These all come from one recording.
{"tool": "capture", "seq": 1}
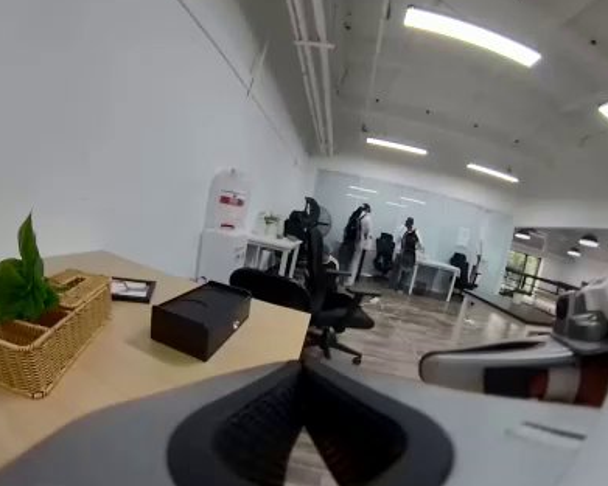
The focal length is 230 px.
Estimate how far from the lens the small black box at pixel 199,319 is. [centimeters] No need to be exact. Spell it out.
Forty-four centimetres
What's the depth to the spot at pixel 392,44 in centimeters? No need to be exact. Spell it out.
Two hundred seventy-five centimetres
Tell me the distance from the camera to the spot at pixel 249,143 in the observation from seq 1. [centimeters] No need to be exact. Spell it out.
Two hundred twenty-four centimetres
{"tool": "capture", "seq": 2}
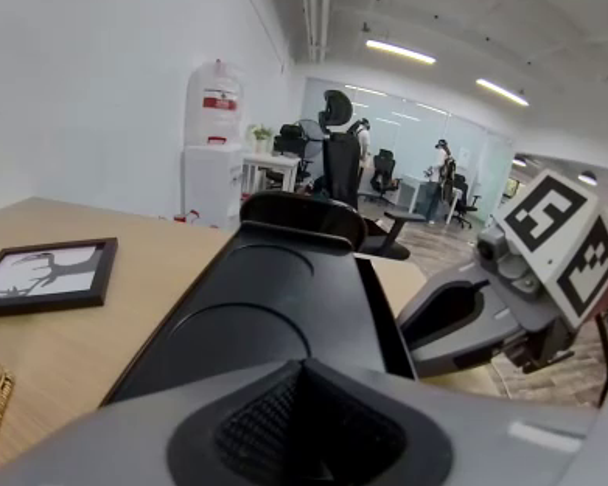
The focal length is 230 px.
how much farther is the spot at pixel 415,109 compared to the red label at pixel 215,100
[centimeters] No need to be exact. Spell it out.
Two hundred ninety-nine centimetres
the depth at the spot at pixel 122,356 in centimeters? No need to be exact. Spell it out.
Sixteen centimetres
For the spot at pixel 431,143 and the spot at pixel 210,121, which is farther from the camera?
The spot at pixel 431,143
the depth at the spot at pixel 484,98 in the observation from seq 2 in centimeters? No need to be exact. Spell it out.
Three hundred eighty-four centimetres
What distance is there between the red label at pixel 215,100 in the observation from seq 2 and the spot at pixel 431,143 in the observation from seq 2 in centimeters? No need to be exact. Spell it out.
Four hundred sixty-one centimetres
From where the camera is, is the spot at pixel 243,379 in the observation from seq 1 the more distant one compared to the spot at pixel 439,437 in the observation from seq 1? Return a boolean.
True
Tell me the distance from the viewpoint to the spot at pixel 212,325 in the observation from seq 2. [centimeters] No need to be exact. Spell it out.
Thirteen centimetres
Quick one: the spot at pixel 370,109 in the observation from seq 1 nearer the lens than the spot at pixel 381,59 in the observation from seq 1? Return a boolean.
False
